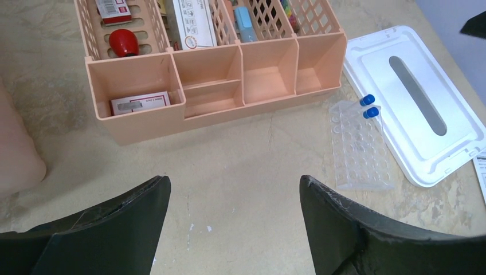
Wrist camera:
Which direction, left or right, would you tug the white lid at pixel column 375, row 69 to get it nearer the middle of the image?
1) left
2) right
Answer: 1)
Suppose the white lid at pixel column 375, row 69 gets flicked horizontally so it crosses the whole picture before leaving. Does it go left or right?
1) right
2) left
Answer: 2)
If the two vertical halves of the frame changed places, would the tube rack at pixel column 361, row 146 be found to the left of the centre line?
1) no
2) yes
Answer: 2)
